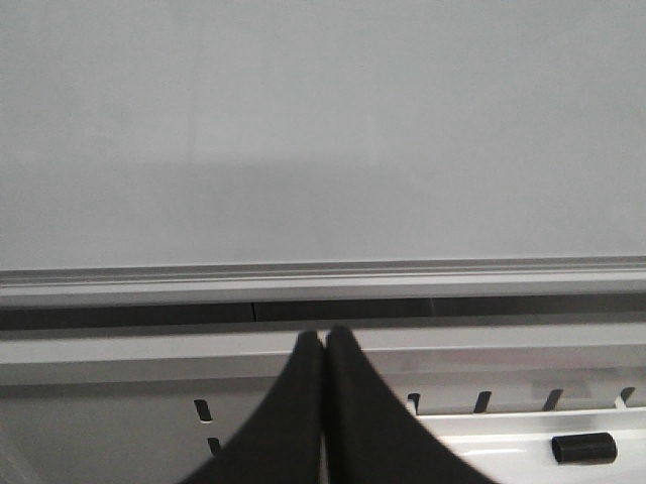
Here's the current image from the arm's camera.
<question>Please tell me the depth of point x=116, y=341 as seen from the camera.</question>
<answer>25.3 cm</answer>
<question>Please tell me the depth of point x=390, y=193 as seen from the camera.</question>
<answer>25.0 cm</answer>
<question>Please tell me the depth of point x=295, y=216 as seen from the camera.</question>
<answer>24.6 cm</answer>
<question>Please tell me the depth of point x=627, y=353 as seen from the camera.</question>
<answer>25.2 cm</answer>
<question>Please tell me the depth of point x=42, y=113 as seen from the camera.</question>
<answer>23.2 cm</answer>
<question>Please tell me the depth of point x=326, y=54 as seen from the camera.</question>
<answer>22.9 cm</answer>
